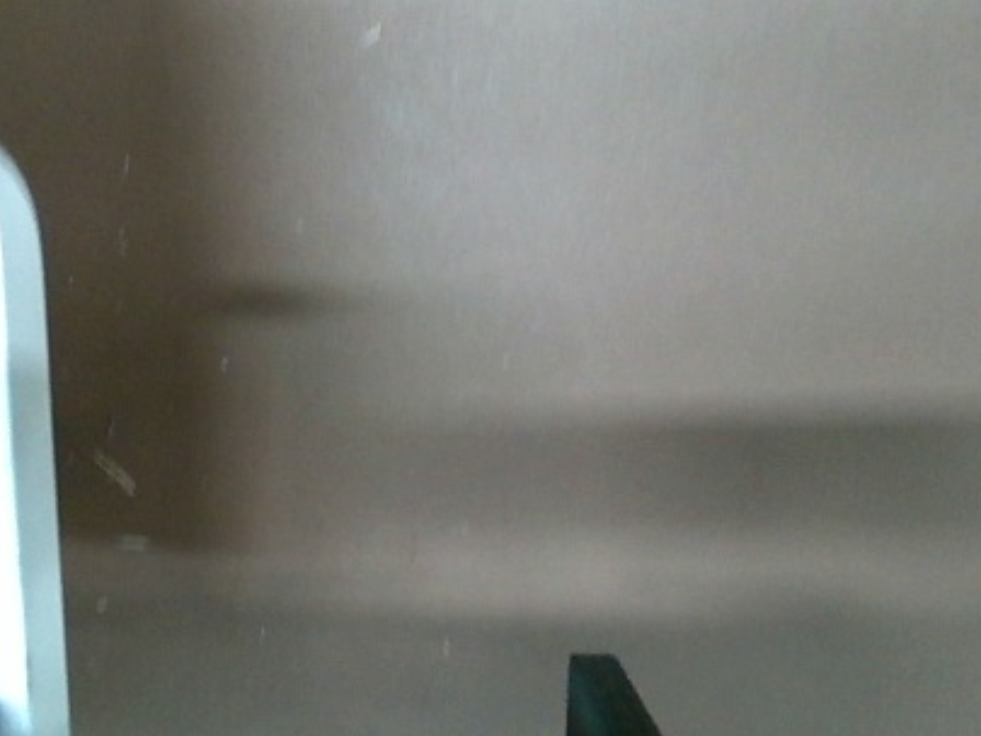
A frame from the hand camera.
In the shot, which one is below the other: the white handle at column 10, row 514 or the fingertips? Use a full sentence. The fingertips appear below the white handle at column 10, row 514 in the shot.
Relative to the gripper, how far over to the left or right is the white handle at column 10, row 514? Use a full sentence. With respect to the gripper tips, the lateral displacement of the white handle at column 10, row 514 is 0.037 meters to the left.
